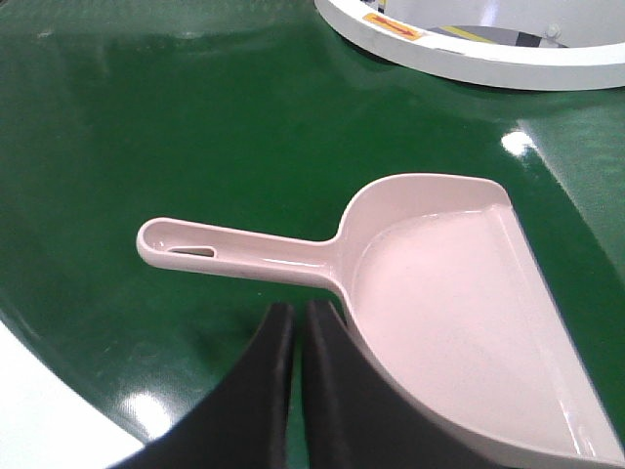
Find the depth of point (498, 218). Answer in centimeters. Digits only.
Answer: 41.4
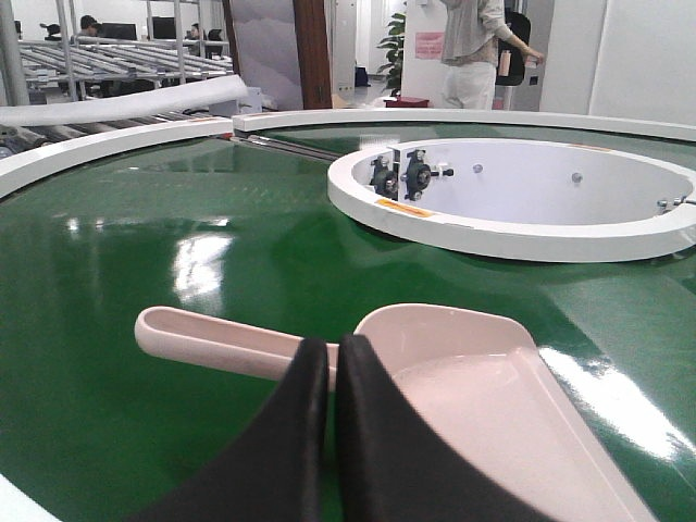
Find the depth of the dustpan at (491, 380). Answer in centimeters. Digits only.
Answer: 40.4
